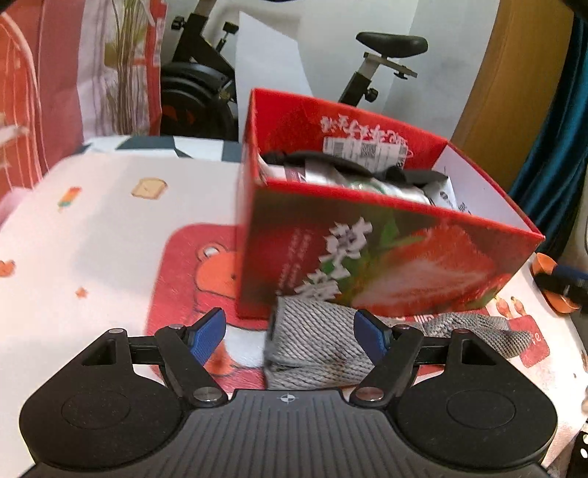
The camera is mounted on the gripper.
[request] The spot at pixel (178,105) — depth? Answer in mm. Format: JSON
[reply] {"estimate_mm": 794}
[request] Which one is closer to the lens, the spot at pixel (426,226) or the spot at pixel (373,144), in this image? Format: JSON
[reply] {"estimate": "spot at pixel (426,226)"}
[request] Tell me how far into the scene the spot at pixel (429,253) sits, measured from the camera. Answer in mm. Format: JSON
[reply] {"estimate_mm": 188}
